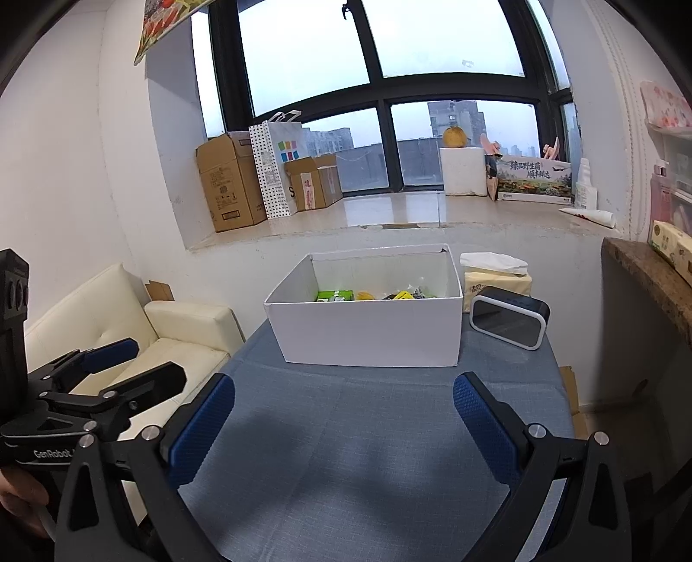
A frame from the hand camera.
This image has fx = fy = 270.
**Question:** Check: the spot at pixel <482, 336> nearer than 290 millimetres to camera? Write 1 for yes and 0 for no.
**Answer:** 0

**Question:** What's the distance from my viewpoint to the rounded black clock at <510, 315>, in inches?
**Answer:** 13.8 inches, roughly.

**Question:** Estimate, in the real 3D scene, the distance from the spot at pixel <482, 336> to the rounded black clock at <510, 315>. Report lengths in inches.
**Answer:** 2.7 inches or so.

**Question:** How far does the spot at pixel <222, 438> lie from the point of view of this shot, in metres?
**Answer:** It's 0.313 metres away.

